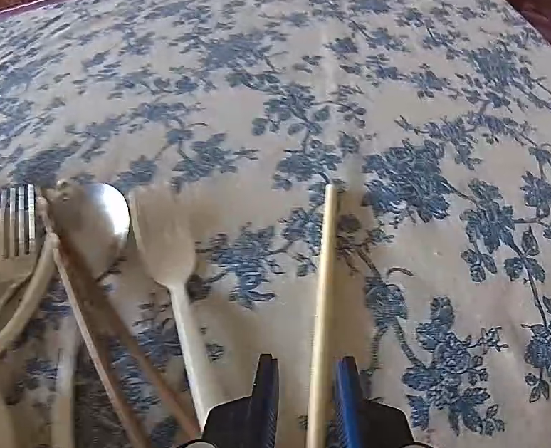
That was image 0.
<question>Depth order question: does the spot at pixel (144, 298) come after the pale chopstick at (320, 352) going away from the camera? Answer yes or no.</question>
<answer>yes</answer>
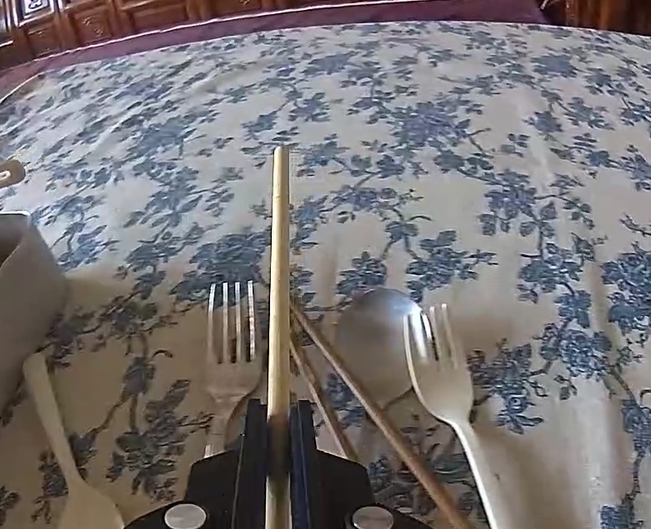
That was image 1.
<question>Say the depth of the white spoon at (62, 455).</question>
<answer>I'd say 20.2 centimetres.</answer>
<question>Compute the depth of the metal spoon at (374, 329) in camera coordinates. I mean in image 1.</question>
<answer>Maybe 23.2 centimetres.</answer>
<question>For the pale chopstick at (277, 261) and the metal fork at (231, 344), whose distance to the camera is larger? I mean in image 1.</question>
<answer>That would be the metal fork.</answer>
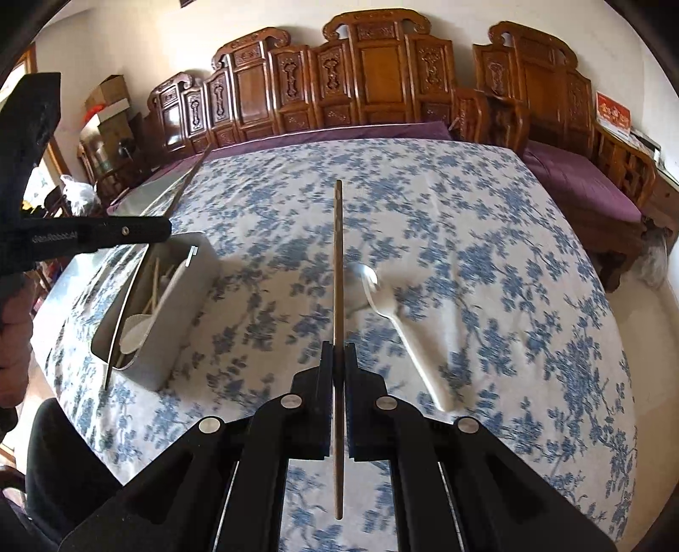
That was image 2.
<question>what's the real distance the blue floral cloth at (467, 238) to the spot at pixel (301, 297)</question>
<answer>approx 21.9 centimetres</answer>
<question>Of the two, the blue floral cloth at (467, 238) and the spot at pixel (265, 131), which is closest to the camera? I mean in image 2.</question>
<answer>The blue floral cloth at (467, 238).</answer>
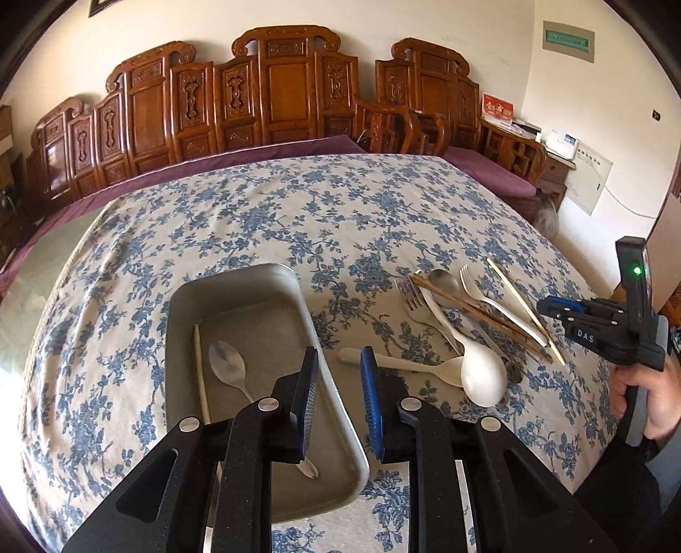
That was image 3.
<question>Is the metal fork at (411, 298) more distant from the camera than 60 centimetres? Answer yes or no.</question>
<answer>no</answer>
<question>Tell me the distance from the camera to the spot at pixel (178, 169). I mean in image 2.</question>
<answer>The depth is 124.8 centimetres.</answer>
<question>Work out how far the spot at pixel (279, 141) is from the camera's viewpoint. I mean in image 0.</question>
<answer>Looks like 25.6 centimetres.</answer>
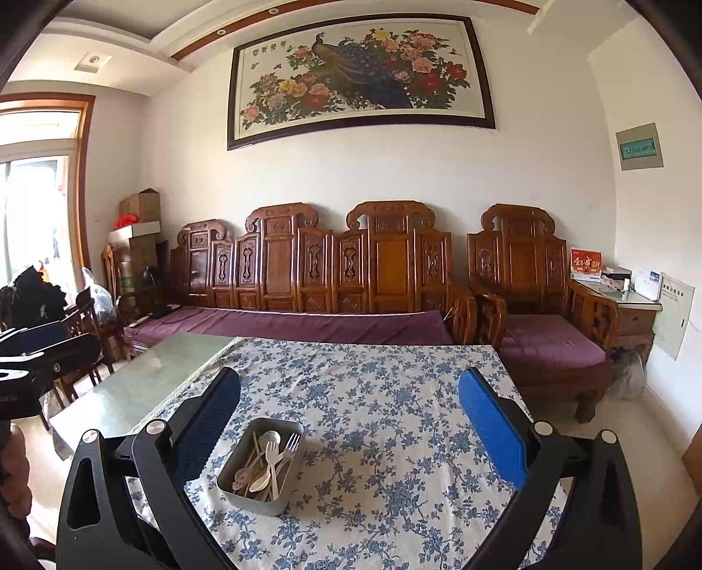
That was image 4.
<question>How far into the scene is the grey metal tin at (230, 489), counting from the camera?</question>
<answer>Around 36.9 centimetres.</answer>
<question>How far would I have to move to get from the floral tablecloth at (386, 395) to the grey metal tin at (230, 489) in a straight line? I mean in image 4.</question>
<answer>My estimate is 45.0 centimetres.</answer>
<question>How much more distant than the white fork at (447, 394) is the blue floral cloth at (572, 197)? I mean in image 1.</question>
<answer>About 8.9 centimetres further away.</answer>
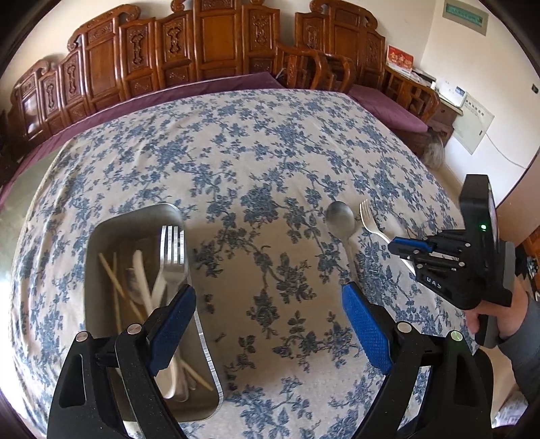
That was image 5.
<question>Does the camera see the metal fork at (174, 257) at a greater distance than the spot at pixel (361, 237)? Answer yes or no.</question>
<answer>no</answer>
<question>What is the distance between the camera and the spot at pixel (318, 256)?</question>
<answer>Depth: 24.1 centimetres.</answer>
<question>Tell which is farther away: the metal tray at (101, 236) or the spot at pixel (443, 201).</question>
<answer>It's the spot at pixel (443, 201).</answer>
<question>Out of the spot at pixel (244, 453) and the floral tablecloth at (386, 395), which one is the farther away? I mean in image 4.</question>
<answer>The more distant is the floral tablecloth at (386, 395).</answer>
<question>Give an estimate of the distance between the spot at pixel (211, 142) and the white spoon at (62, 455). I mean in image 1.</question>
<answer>Around 28.1 centimetres.</answer>
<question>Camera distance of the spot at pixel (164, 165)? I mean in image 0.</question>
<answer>The depth is 24.7 centimetres.</answer>
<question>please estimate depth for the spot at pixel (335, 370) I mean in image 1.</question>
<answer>The depth is 21.7 centimetres.</answer>
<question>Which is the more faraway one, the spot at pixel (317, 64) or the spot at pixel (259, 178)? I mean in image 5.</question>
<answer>I think the spot at pixel (317, 64).</answer>
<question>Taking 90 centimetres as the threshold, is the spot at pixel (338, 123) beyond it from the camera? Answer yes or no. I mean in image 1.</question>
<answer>no</answer>
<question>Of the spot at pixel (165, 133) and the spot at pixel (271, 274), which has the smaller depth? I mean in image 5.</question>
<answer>the spot at pixel (271, 274)</answer>
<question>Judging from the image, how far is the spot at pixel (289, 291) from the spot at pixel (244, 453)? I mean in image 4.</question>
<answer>The distance is about 129.2 centimetres.</answer>
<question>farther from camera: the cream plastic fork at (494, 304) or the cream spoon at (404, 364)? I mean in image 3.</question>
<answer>The cream plastic fork, it's more distant.</answer>
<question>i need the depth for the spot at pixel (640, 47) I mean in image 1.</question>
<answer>Looks like 48.6 centimetres.</answer>
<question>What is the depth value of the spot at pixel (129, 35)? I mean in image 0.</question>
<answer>Approximately 41.6 centimetres.</answer>
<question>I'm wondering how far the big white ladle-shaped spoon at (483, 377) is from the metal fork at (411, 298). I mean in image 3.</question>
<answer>12.4 centimetres</answer>
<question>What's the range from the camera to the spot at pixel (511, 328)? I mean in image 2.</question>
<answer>Roughly 21.2 centimetres from the viewpoint.</answer>
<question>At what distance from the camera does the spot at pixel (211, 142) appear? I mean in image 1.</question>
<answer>It's about 40.8 centimetres away.</answer>
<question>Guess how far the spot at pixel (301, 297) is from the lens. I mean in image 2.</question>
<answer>Approximately 28.0 centimetres.</answer>
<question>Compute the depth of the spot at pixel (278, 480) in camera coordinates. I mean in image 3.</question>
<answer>Roughly 15.6 centimetres.</answer>
